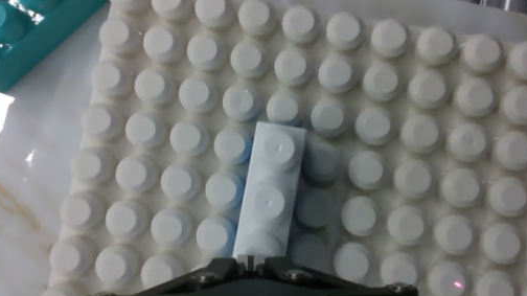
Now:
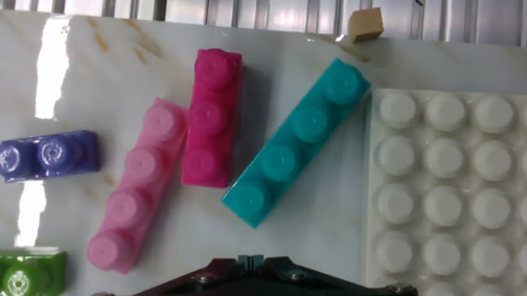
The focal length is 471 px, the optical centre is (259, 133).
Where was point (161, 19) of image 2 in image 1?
out of view
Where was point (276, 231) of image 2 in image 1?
[19, 103]
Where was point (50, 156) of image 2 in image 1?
out of view
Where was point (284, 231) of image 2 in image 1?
[27, 104]
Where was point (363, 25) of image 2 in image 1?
out of view
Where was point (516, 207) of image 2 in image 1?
[220, 96]
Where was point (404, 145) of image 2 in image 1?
[122, 23]
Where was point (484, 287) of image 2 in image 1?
[176, 163]
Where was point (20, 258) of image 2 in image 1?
out of view
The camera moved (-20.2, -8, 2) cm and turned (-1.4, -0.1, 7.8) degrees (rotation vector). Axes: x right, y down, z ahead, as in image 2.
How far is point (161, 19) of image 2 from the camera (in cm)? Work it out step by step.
Match in image 1: out of view, so can't triangulate
Depth ≈ 36.9 cm
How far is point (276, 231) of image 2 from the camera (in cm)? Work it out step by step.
Match in image 1: (19, 103)
Lens distortion: small
With the camera's turn undone = (19, 103) rotated by (1.4, 0.1, -7.8) degrees = (17, 124)
Disparity in x = 17 − 276 = -259 px
Pixels from centre = 17 − 259 = -242 px
Depth = (focal length × move right − pixels from centre × move ahead) / disparity = (471 × (-20.2) − (-242) × 2) / (-259) = (-9514.2 − (-484)) / (-259) = -9030.2 / (-259) = 34.9 cm
